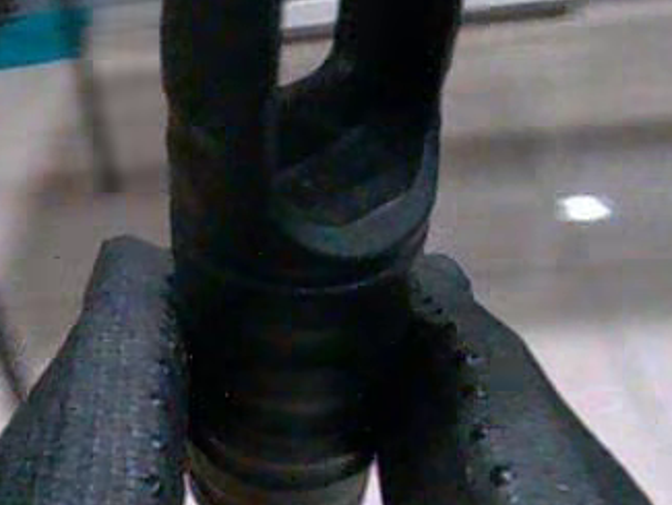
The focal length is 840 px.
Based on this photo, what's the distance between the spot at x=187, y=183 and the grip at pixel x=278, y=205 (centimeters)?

0.8 cm.

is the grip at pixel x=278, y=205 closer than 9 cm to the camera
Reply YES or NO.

YES.

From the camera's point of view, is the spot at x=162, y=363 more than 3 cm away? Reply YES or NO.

YES.

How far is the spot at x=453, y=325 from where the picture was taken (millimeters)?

82 mm.

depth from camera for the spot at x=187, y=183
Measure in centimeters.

6.6 cm.

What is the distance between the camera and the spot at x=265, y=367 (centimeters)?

7.8 cm.

